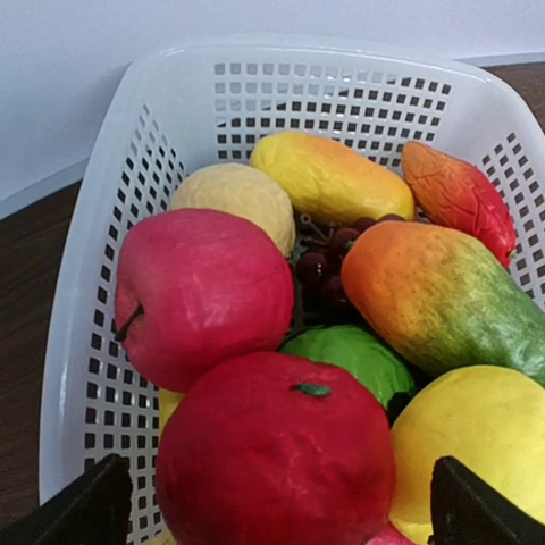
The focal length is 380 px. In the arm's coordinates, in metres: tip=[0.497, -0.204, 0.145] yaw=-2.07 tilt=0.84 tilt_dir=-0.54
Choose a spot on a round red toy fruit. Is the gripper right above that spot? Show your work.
Round red toy fruit: at (275, 451)
Going straight down, the gripper lands at: (280, 482)
Gap right in the picture ≈ -0.003 m
Gap up in the picture ≈ 0.009 m
Picture right, in the arm's axes = (cos(yaw), sin(yaw)) = (cos(-2.07), sin(-2.07)) = (-0.479, -0.878)
Picture up, in the arm's axes = (-sin(yaw), cos(yaw)) = (0.878, -0.479)
Move = gap right × picture right + gap up × picture up = -0.003 × (-0.479, -0.878) + 0.009 × (0.878, -0.479) = (0.009, -0.002) m
New position = tip + move = (0.497, -0.204) + (0.009, -0.002) = (0.506, -0.206) m
Length of the move = √(0.009² + (-0.002)²) = 0.009 m
Lined up (within 0.02 m)? 0.009 < 0.02, so yes
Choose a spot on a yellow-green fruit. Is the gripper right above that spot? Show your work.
Yellow-green fruit: at (233, 187)
Going straight down, the gripper lands at: (280, 482)
Gap right in the picture ≈ -0.023 m
Gap up in the picture ≈ 0.134 m
Picture right, in the arm's axes = (cos(yaw), sin(yaw)) = (cos(-2.07), sin(-2.07)) = (-0.479, -0.878)
Picture up, in the arm's axes = (-sin(yaw), cos(yaw)) = (0.878, -0.479)
Move = gap right × picture right + gap up × picture up = -0.023 × (-0.479, -0.878) + 0.134 × (0.878, -0.479) = (0.129, -0.044) m
New position = tip + move = (0.497, -0.204) + (0.129, -0.044) = (0.626, -0.248) m
Length of the move = √(0.129² + (-0.044)²) = 0.136 m
Lined up (within 0.02 m)? 0.136 ≥ 0.02, so no
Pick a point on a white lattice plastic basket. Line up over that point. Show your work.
White lattice plastic basket: at (192, 107)
Going straight down, the gripper lands at: (280, 482)
Gap right in the picture ≈ -0.057 m
Gap up in the picture ≈ 0.211 m
Picture right, in the arm's axes = (cos(yaw), sin(yaw)) = (cos(-2.07), sin(-2.07)) = (-0.479, -0.878)
Picture up, in the arm's axes = (-sin(yaw), cos(yaw)) = (0.878, -0.479)
Move = gap right × picture right + gap up × picture up = -0.057 × (-0.479, -0.878) + 0.211 × (0.878, -0.479) = (0.213, -0.051) m
New position = tip + move = (0.497, -0.204) + (0.213, -0.051) = (0.710, -0.255) m
Length of the move = √(0.213² + (-0.051)²) = 0.219 m
Lined up before moving (within 0.02 m)? 0.219 ≥ 0.02, so no
